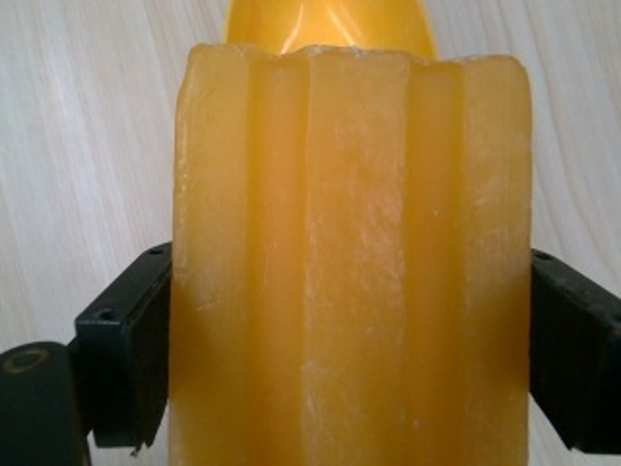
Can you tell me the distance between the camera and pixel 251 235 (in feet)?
0.237

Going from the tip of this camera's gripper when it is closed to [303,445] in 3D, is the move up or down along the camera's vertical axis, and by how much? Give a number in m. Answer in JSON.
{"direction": "down", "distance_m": 0.030}

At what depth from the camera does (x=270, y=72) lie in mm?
74

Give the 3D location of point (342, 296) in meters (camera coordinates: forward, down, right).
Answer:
(0.072, 0.011, 0.005)

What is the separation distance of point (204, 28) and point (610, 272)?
23.3 cm

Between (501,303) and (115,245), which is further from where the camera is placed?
(115,245)

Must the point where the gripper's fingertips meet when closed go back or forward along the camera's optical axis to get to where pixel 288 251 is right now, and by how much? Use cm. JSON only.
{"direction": "back", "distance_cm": 4.0}

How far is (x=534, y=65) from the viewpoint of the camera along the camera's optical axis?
214 millimetres

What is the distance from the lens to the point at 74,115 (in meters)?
0.188

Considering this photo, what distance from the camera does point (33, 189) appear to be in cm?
18.5

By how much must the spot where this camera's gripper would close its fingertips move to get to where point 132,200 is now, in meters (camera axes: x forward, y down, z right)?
(0.077, -0.021, -0.087)

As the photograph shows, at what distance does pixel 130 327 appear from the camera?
0.203 feet

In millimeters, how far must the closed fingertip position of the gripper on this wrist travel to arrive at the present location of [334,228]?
42

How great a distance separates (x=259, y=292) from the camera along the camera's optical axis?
72 mm

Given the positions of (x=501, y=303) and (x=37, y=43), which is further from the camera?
(x=37, y=43)

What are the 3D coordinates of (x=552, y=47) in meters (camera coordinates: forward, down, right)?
(0.215, -0.094, 0.122)

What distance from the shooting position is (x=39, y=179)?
0.607 feet

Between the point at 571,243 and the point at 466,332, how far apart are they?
0.573 feet

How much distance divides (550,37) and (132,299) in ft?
0.779

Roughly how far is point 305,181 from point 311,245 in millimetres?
11

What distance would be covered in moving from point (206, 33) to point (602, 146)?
204mm

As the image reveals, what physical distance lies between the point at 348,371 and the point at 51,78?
0.194m

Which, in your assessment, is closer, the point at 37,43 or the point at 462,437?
the point at 462,437

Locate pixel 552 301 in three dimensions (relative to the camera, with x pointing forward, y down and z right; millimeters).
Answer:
(74, 12, 42)

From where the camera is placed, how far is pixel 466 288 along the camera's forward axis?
2.86 inches
